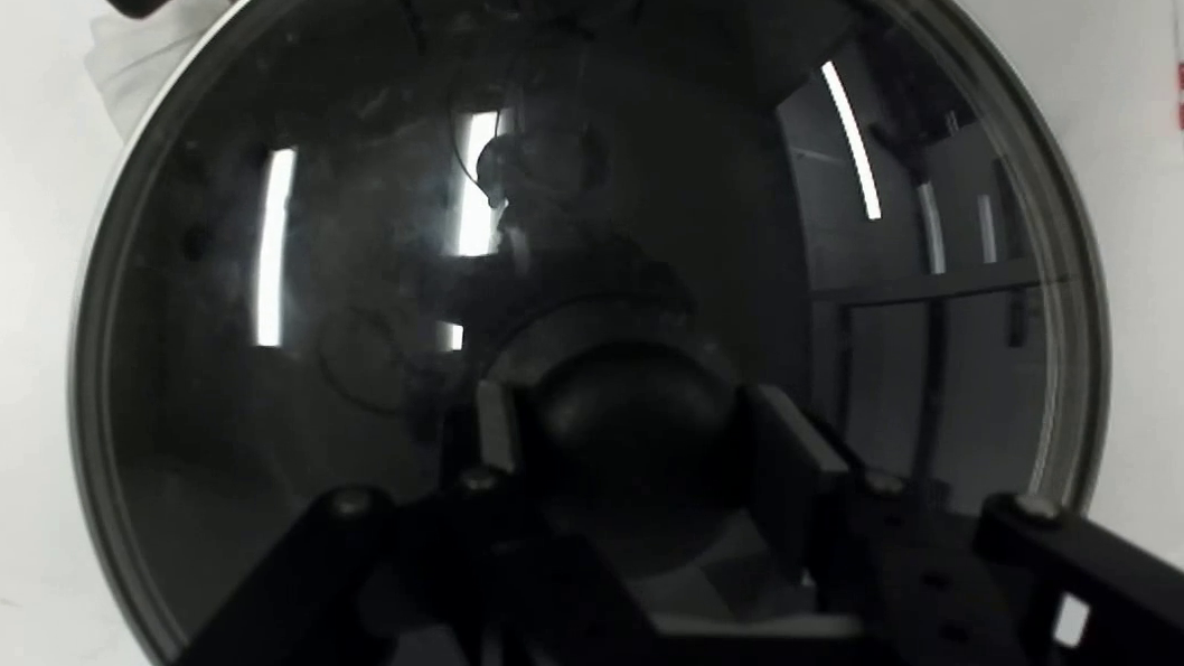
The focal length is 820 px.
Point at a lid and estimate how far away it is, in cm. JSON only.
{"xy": [494, 142], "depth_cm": 20.4}
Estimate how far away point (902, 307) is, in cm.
20.9
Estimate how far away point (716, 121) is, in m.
0.205
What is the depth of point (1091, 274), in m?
0.198
